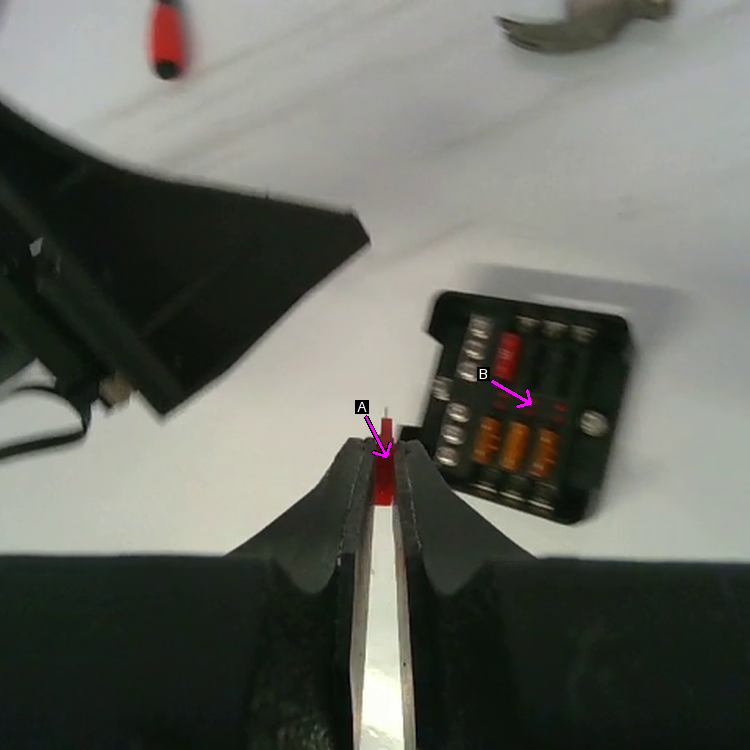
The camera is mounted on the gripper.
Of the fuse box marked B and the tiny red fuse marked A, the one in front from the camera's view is the tiny red fuse.
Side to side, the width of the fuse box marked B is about 3.2 in.
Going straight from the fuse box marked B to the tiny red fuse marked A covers 5.7 in.
